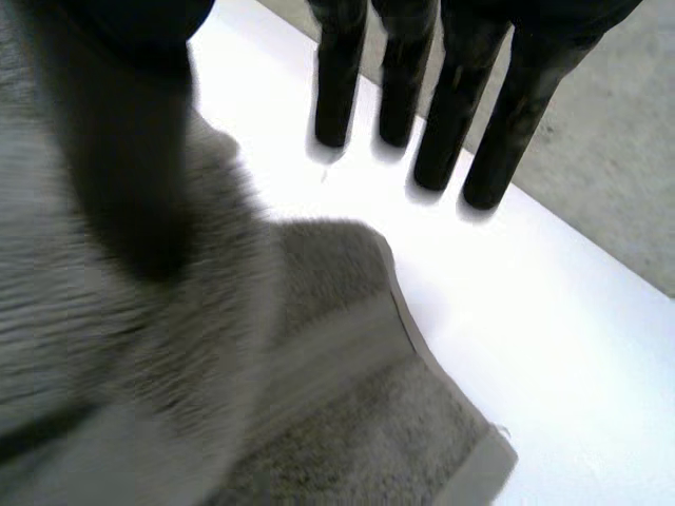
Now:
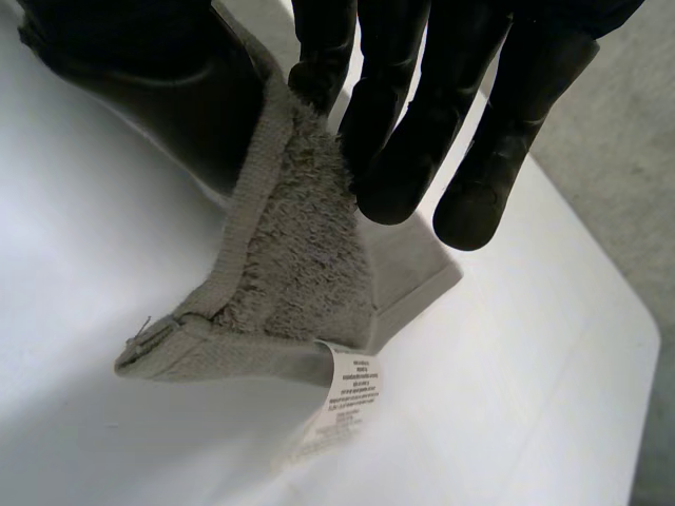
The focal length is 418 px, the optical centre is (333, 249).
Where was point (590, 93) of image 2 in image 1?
[625, 128]
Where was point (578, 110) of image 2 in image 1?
[615, 152]
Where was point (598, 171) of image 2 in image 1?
[670, 224]
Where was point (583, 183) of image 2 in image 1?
[653, 244]
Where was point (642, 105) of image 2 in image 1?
out of view
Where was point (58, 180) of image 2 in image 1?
out of view
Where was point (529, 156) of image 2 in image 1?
[565, 223]
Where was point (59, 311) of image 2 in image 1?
out of view
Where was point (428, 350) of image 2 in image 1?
out of view
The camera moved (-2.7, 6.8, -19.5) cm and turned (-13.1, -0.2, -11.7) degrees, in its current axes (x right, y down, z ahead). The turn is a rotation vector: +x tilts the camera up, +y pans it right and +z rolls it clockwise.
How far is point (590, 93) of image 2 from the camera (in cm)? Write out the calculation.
In image 1: (625, 128)
Lens distortion: small
Corrected for the turn = (625, 128) rotated by (13.1, 0.2, 11.7) degrees = (681, 86)
Disparity in x = 681 - 590 = 91 px
Pixels from centre = 681 - 333 = 348 px
Depth = (focal length · move right - pixels from centre · move ahead) / disparity = (418 · (-2.7) - 348 · (-19.5)) / 91 = (-1128.6 - (-6786)) / 91 = 5657.4 / 91 = 62.2 cm
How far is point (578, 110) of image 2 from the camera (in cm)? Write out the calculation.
In image 1: (615, 152)
Lens distortion: small
Corrected for the turn = (615, 152) rotated by (13.1, 0.2, 11.7) degrees = (661, 110)
Disparity in x = 661 - 578 = 83 px
Pixels from centre = 661 - 333 = 328 px
Depth = (focal length · move right - pixels from centre · move ahead) / disparity = (418 · (-2.7) - 328 · (-19.5)) / 83 = (-1128.6 - (-6396)) / 83 = 5267.4 / 83 = 63.5 cm
